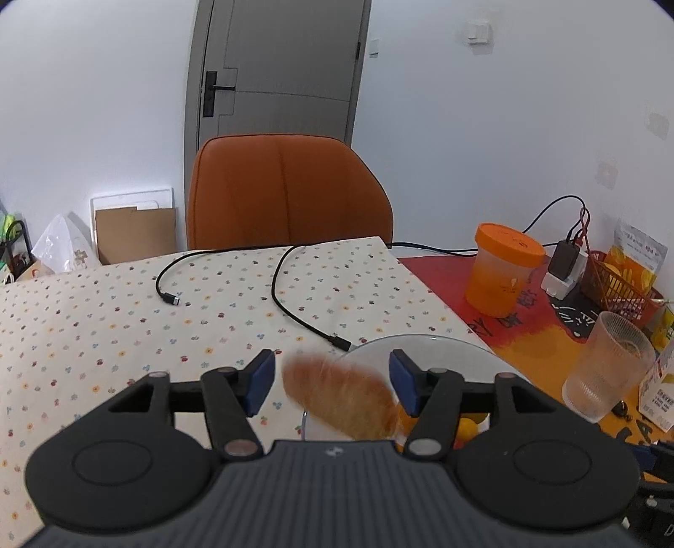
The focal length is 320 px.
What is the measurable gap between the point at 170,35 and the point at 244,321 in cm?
151.8

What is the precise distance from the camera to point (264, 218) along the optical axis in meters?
0.58

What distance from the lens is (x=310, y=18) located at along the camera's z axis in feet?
3.84

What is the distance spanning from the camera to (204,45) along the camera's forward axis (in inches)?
41.97

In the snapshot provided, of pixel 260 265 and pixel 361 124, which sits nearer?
pixel 260 265

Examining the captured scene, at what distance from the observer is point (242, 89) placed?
49.79 inches

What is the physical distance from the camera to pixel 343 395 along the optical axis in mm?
125

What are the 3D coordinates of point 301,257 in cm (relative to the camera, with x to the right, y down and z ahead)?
(-4.8, -3.4, 45.4)

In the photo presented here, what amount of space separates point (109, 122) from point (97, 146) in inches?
5.29

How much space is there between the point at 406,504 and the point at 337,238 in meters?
0.67

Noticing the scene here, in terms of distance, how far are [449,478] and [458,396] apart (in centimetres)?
3.6

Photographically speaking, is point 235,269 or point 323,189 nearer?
point 235,269

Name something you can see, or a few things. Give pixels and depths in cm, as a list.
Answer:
- orange chair [286,189]: 62.2 cm

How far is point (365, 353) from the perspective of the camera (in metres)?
0.25

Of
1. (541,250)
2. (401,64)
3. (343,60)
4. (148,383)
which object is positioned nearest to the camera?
(148,383)

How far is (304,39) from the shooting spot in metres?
1.23

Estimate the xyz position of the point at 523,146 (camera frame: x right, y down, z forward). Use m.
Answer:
(0.540, -0.384, 0.717)

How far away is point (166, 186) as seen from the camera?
137.1 centimetres
